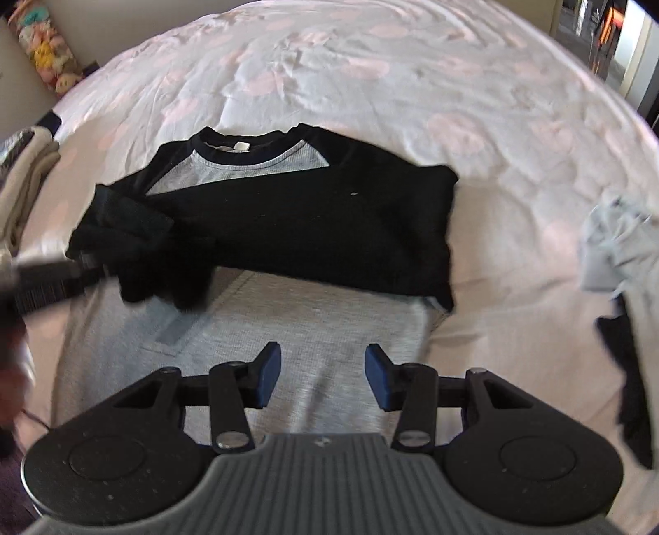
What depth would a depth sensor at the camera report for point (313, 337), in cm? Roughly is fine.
23 cm

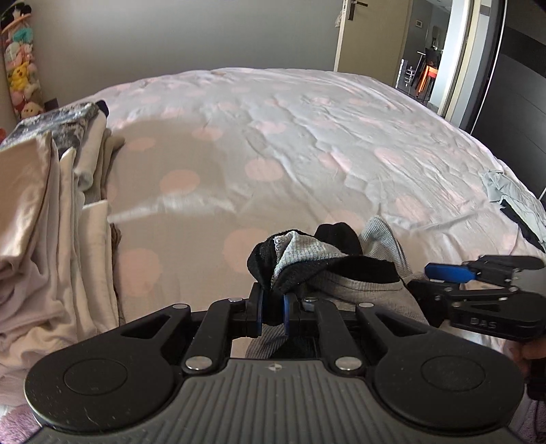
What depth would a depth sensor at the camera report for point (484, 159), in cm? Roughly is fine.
65 cm

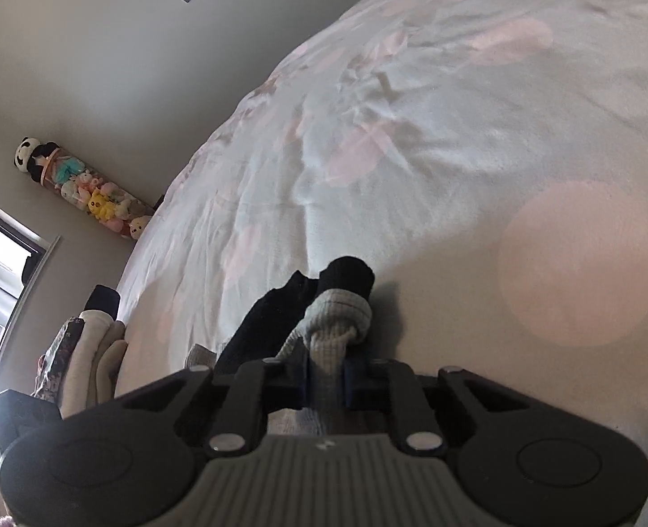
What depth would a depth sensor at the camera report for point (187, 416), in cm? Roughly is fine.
6 cm

